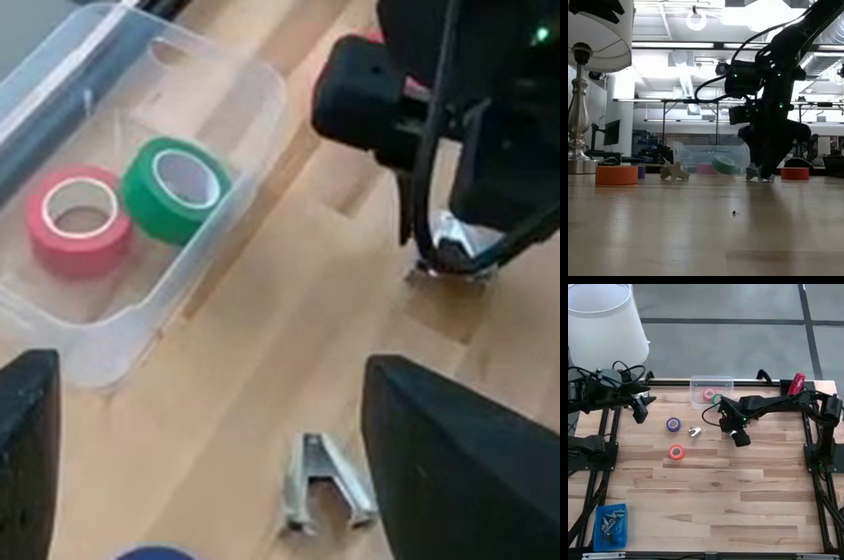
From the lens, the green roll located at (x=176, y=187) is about 50 cm away.
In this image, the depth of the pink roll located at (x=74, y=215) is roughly 50 cm.
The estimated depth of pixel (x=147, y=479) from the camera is 44 cm.
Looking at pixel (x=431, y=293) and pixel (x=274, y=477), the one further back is pixel (x=431, y=293).
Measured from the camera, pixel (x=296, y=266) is 52 cm away.
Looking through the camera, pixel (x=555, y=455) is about 8 cm away.
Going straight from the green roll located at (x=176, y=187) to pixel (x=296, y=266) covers 8 cm.
